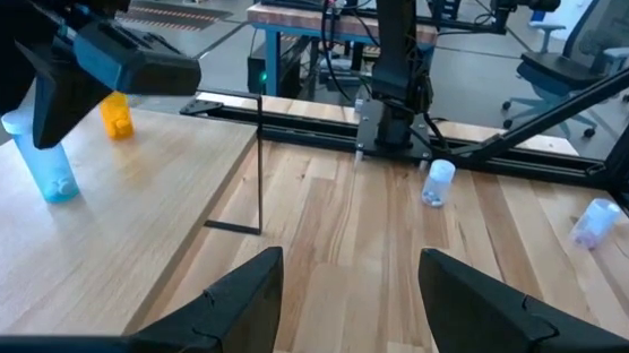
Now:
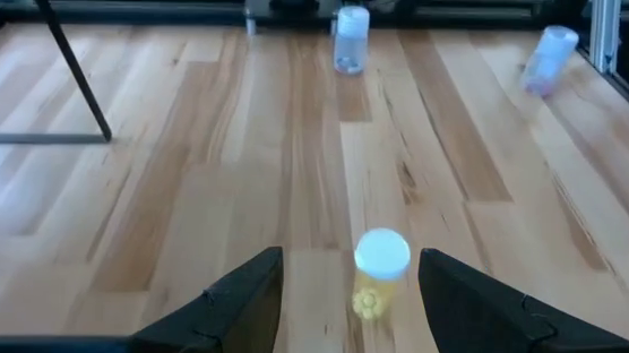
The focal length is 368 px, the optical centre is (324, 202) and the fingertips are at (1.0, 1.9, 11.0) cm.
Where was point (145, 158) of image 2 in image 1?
[285, 252]
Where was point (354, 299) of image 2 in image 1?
out of view
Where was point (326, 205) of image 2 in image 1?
[413, 310]
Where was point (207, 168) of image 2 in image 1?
[328, 267]
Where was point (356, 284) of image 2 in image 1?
out of view
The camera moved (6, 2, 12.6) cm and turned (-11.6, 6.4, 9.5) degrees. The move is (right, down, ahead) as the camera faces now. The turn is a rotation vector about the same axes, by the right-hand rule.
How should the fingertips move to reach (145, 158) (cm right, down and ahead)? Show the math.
Match in image 1: (285, 252)
Lens distortion: small
With the camera's turn undone = (285, 252) rotated by (11.6, -6.4, -9.5) degrees = (246, 187)
Shift in x = 246 − 145 = 101 px
Pixels from centre = 246 − 324 = -78 px
Depth = (focal length × move right − pixels from centre × move ahead) / shift = (368 × 6 − (-78) × 12.6) / 101 = (2208 − (-982.8)) / 101 = 3190.8 / 101 = 31.6 cm
Right of the camera ≈ -15.5 cm
Down from the camera ≈ -3.7 cm
Offset = (right, down, depth) − fingertips = (-15.5, -3.7, 31.6) − (1.0, 1.9, 11.0) = (-16.5, -5.6, 20.6) cm
Between the fingers? no
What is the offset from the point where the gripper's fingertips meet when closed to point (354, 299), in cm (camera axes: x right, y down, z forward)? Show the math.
Match in image 1: out of view, so can't triangulate
Depth by eye ≈ 22.5 cm
Right of the camera = (x − centre x) × depth / focal length = (354 − 324) × 22.5 / 368 = 1.8 cm
Down from the camera = (y − centre y) × depth / focal length = (299 − 202) × 22.5 / 368 = 5.9 cm
Offset = (right, down, depth) − fingertips = (1.8, 5.9, 22.5) − (1.0, 1.9, 11.0) = (0.8, 4.0, 11.5) cm
Between the fingers? no
